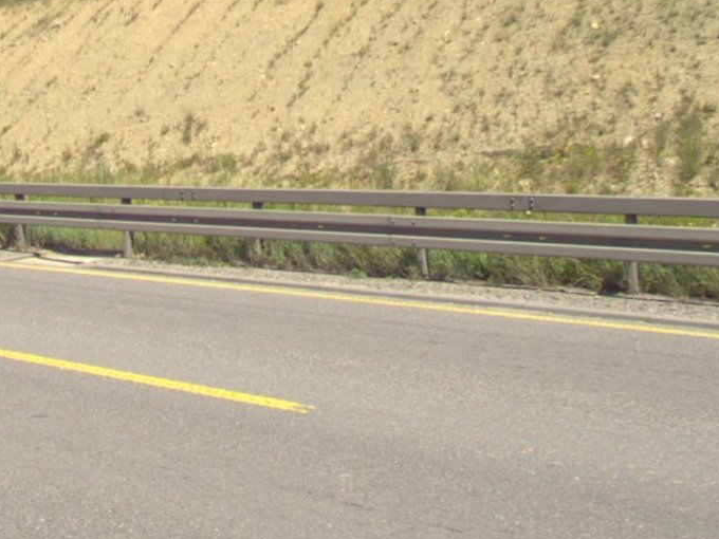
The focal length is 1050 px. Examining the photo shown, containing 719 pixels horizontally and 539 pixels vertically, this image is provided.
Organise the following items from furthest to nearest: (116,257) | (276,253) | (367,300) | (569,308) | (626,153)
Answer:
(626,153) → (116,257) → (276,253) → (367,300) → (569,308)

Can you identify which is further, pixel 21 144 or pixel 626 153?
pixel 21 144

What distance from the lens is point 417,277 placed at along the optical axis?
1057 cm

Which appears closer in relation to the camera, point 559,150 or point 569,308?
point 569,308

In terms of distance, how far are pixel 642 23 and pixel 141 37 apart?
1114cm

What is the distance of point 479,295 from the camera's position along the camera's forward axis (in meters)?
9.89

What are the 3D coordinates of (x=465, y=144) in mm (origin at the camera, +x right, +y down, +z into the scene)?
(1486, -1764, 15659)

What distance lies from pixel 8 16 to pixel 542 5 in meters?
16.2

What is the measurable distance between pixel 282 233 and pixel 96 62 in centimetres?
1335

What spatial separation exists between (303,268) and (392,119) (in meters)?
6.03

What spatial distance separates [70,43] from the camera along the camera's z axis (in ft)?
80.4

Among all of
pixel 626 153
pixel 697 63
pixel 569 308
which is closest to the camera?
pixel 569 308

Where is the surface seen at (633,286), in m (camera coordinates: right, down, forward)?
(2.29, 0.11, 9.79)

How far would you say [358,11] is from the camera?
20.4 m

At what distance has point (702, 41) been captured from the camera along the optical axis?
16.0m

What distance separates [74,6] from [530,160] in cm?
1606

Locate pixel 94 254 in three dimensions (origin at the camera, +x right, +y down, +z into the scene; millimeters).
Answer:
(-3401, -156, 13338)

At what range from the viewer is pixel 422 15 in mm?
19455

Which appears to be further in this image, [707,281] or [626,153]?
[626,153]

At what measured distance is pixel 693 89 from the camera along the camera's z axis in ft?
49.8

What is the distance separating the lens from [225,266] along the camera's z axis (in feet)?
38.1

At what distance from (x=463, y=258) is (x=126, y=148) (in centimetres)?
989

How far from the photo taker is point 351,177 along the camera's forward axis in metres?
15.9
